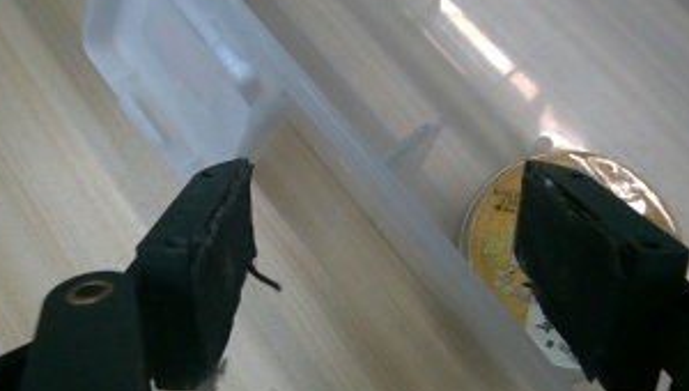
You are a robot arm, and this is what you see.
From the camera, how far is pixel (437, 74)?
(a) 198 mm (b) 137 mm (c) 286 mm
(a) 198 mm

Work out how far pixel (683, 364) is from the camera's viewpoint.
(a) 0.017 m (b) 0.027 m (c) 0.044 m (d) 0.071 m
(d) 0.071 m

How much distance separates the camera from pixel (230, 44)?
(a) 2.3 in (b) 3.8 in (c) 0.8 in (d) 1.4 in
(b) 3.8 in

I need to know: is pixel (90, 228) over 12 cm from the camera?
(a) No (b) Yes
(b) Yes

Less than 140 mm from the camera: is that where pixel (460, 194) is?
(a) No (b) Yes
(a) No

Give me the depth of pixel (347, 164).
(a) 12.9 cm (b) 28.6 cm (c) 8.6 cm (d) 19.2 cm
(d) 19.2 cm

